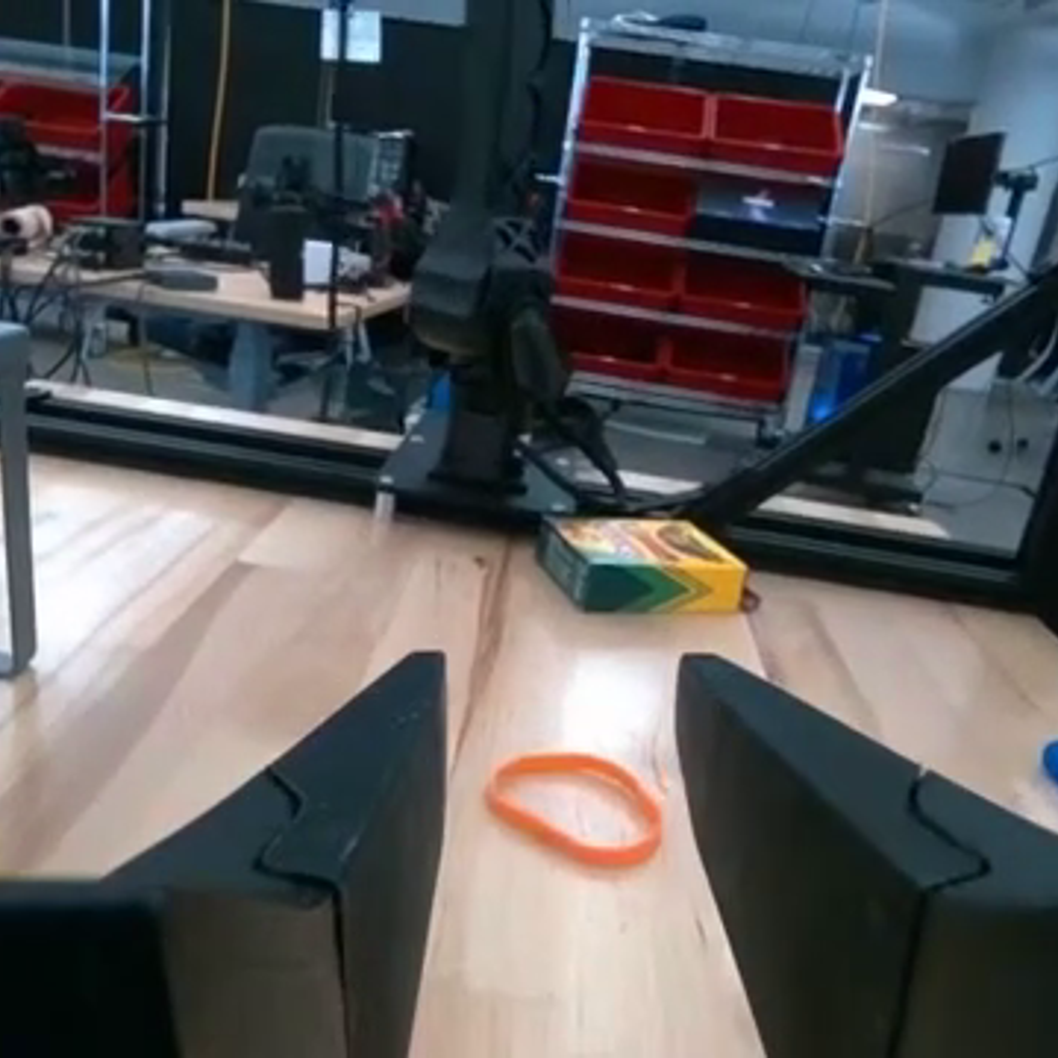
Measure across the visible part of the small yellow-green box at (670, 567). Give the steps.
Physical size ≈ 11.0 cm
Edge pixels: (542, 567), (742, 567)
Apparent size = 742 - 542 = 200 px
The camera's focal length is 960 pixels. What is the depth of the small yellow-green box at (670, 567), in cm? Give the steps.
Distance from the camera = focal length * physical size / apparent size = 960 * 11.0 / 200 = 52.8 cm
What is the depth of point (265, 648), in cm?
42.1
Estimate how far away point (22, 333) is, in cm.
33.2
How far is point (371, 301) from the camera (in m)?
2.080
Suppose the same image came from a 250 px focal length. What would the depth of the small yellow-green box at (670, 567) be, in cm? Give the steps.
Distance from the camera = focal length * physical size / apparent size = 250 * 11.0 / 200 = 13.8 cm
